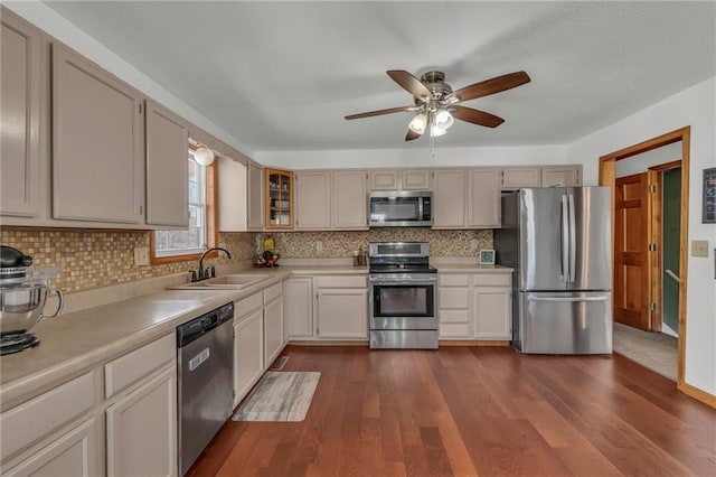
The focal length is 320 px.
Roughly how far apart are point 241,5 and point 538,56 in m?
1.79

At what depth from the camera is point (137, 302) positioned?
1.92m

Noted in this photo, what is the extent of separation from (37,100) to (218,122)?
6.73 ft

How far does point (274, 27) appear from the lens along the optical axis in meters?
1.74

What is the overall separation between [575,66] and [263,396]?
3302 mm

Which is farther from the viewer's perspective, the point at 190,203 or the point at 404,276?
the point at 404,276

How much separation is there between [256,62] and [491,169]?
9.78ft

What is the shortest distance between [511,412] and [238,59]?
3.04 metres

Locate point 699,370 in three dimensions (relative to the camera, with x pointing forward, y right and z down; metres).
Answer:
(2.44, 2.59, 1.00)

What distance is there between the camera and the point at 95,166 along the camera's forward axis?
4.91 ft

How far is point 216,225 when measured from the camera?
330 cm

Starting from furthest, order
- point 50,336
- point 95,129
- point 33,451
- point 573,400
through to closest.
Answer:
point 573,400, point 95,129, point 50,336, point 33,451

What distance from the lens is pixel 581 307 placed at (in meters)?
3.36

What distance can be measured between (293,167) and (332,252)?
1.24 metres

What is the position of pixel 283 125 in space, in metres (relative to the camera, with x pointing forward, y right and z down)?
(3.26, -0.76, -1.14)

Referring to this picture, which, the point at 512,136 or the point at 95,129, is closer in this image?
the point at 95,129

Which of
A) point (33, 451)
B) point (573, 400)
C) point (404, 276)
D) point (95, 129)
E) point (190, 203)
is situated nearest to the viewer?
point (33, 451)

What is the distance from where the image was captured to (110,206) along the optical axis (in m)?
1.58

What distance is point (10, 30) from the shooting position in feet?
3.79

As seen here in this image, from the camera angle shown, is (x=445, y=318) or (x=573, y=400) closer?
(x=573, y=400)

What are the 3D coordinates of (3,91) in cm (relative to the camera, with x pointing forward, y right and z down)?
(113, -124, -52)

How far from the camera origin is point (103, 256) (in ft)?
6.37

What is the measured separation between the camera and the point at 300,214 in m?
4.04
